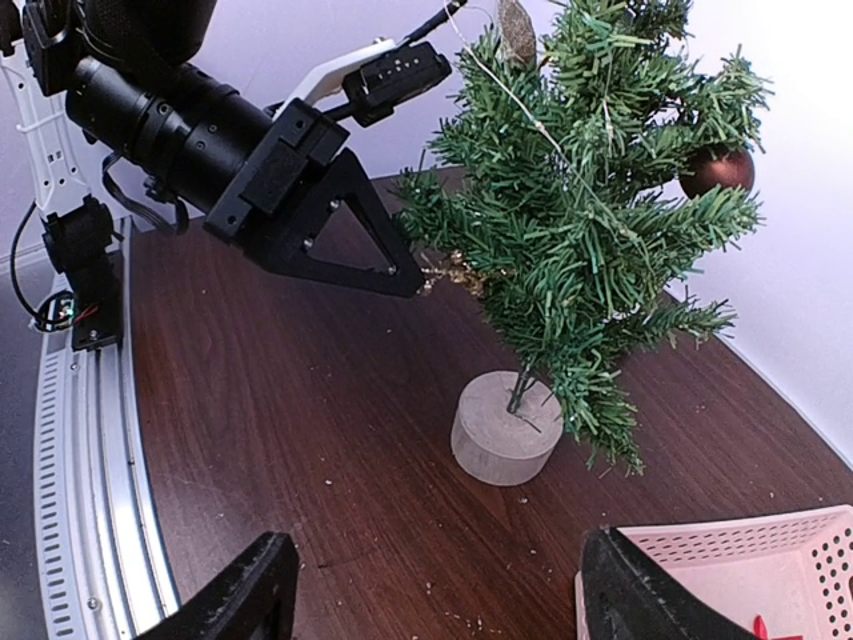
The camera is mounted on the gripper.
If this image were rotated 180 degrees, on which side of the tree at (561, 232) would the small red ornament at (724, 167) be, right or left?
left
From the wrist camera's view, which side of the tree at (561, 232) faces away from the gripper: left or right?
right
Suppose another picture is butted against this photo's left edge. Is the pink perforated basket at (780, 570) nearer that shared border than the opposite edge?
no
